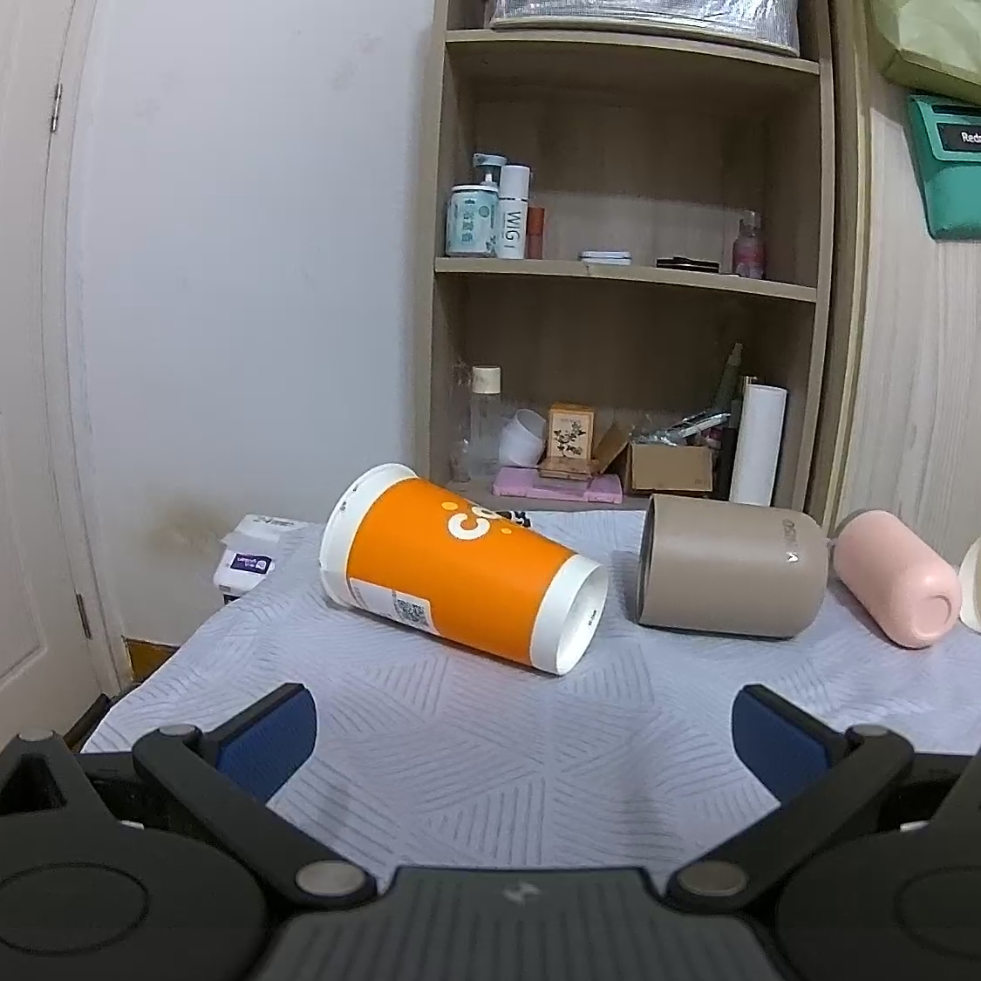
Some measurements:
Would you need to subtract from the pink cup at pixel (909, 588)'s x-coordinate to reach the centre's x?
yes
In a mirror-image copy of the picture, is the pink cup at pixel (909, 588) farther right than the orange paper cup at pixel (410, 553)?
no
